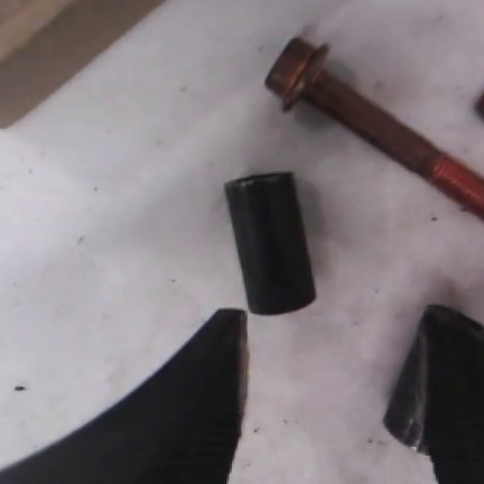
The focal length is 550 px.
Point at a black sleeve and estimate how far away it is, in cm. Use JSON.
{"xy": [270, 240], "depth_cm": 13.6}
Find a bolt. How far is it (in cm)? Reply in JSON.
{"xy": [391, 131], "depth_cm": 14.3}
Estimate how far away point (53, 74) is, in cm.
13.1
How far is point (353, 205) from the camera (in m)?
0.153
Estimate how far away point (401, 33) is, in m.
0.150
